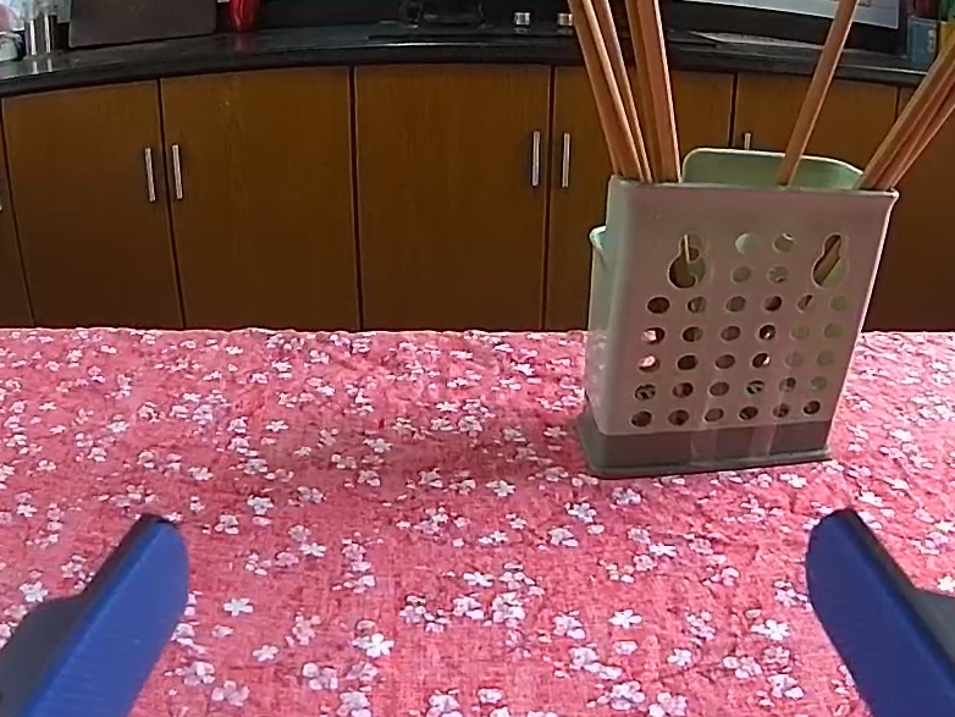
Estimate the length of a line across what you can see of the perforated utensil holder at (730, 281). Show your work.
Actual span ≈ 15.6 cm
Edge pixels: (724, 468), (749, 151)
Span in the image = √((749 − 724)² + (468 − 151)²) = 318 px
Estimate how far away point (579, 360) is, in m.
0.456
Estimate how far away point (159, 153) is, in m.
1.349
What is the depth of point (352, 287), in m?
1.516
